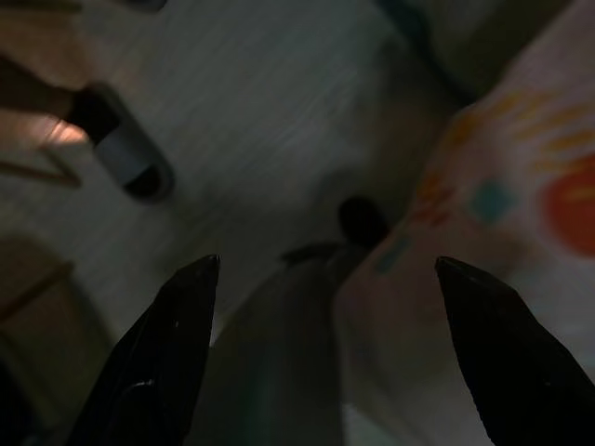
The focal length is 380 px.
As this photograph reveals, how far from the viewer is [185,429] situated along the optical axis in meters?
0.081

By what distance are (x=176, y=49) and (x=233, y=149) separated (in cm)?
18.9

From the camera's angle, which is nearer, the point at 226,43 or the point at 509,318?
the point at 509,318

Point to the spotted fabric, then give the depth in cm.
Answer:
[503, 186], 13.3 cm

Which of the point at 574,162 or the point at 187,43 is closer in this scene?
the point at 574,162

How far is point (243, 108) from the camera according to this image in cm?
61.4

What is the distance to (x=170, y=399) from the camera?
73 millimetres

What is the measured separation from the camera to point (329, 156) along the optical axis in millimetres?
606

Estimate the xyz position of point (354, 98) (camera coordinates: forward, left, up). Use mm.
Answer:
(591, -89, 189)

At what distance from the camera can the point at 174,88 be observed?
24.57 inches

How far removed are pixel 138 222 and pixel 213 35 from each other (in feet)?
1.109

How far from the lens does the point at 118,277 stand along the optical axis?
0.669 metres

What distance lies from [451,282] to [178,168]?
1.944 feet

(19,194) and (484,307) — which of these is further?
(19,194)

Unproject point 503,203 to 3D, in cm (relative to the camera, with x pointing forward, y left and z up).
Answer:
(13.1, -7.2, 0.5)

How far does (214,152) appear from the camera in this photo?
24.66 inches

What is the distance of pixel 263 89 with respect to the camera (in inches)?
23.93

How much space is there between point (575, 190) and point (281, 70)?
1.798 ft
